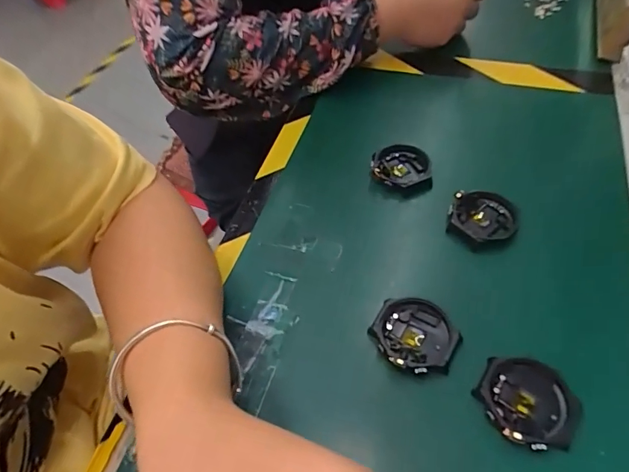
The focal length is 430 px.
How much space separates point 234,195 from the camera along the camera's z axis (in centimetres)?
66.5

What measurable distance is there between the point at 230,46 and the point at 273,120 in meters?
0.10

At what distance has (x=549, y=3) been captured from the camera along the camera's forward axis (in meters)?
0.53

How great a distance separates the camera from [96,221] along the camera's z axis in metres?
0.28

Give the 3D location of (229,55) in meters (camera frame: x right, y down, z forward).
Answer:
(-0.080, -0.171, 0.409)

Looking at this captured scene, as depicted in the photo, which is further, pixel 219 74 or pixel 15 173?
pixel 219 74

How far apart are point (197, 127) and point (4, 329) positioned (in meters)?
0.43

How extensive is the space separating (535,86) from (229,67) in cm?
30.6

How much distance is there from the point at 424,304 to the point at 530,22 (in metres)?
0.42

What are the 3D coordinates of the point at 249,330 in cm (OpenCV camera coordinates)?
(-4.5, 6.4, 29.5)

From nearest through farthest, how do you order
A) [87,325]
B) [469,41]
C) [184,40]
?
[87,325]
[184,40]
[469,41]

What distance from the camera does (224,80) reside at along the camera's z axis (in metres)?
0.42

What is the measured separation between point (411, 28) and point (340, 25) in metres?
0.15

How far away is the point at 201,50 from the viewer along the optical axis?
0.40 metres

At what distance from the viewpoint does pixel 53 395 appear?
0.32 meters

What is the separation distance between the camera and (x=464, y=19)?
0.50m

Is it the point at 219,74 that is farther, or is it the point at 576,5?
the point at 576,5

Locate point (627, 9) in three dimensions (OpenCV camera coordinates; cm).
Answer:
(30.3, -21.9, 41.9)

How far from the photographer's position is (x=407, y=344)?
0.28m

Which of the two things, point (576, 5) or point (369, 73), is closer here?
point (369, 73)

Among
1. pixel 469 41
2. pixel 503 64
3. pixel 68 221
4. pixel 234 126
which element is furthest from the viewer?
pixel 234 126

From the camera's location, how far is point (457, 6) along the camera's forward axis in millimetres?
468

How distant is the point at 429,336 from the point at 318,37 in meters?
0.30
